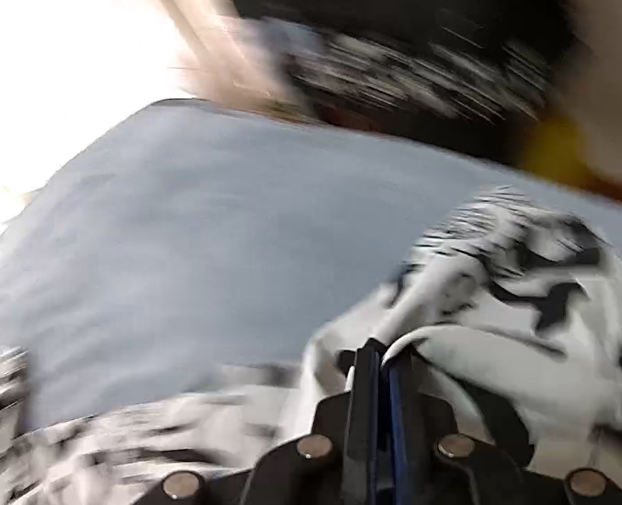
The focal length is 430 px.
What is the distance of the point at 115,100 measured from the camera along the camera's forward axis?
1.06 meters

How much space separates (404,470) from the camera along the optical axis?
73 mm

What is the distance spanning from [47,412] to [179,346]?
0.21m

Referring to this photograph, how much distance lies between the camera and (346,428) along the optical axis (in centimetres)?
8.7

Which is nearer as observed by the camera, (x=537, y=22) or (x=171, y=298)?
(x=171, y=298)

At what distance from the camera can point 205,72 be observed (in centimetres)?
107.3

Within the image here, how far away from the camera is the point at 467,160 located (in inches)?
13.90

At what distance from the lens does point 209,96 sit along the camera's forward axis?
3.629 feet

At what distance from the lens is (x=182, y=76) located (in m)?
1.05

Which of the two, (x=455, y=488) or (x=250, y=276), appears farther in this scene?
(x=250, y=276)

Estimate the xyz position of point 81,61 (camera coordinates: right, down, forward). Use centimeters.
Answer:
(-65.4, -51.1, 98.0)

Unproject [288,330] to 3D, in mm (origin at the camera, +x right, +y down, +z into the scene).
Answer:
(-17, 56, 311)

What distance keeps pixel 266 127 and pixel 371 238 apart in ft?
0.98

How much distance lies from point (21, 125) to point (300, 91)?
76.8cm

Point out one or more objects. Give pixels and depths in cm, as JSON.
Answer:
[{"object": "bed", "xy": [212, 244], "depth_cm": 43.1}]

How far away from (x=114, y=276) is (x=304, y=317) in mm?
300

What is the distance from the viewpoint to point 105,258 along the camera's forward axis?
532 mm

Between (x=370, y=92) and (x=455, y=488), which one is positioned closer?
(x=455, y=488)
